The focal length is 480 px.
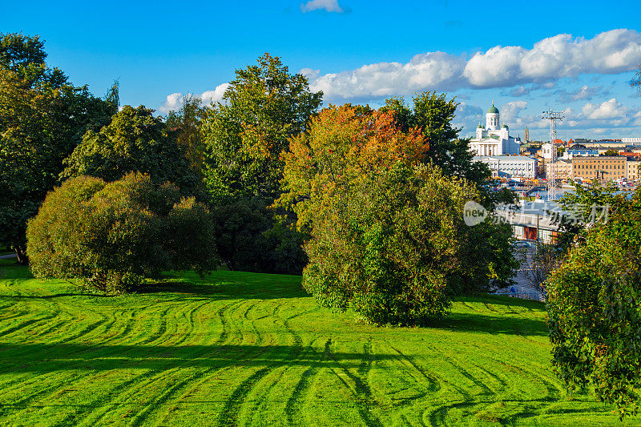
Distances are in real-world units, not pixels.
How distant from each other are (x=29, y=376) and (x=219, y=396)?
4781 mm

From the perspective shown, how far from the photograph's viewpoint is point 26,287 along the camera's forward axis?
86.0ft

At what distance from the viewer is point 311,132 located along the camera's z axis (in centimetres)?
3384

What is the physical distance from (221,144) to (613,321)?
131 ft

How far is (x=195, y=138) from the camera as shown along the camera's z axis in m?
57.7

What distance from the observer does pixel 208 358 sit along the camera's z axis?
13.4 m

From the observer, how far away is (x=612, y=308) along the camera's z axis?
7312 mm

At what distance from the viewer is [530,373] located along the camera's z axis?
41.6 ft

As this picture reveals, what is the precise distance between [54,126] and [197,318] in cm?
2423

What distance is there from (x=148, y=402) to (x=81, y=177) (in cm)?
2130

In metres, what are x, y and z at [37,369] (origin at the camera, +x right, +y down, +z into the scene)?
(-6.97, 3.85, 11.82)

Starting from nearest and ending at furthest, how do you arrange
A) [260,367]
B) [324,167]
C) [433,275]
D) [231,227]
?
[260,367] < [433,275] < [324,167] < [231,227]

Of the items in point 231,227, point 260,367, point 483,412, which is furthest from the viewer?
point 231,227

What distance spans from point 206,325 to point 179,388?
7.99m

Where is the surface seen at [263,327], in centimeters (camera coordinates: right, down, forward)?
(-223, 442, 1866)

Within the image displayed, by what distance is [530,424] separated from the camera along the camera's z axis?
923 centimetres

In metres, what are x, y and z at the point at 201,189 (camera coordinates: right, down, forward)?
(-10.11, -2.04, 40.81)

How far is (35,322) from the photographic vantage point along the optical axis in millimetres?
18062

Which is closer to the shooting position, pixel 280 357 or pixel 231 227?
pixel 280 357

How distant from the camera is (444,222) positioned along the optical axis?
1753 cm

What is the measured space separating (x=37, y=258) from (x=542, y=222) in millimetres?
42018

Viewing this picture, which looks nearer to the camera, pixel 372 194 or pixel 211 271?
pixel 372 194

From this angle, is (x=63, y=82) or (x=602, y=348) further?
(x=63, y=82)
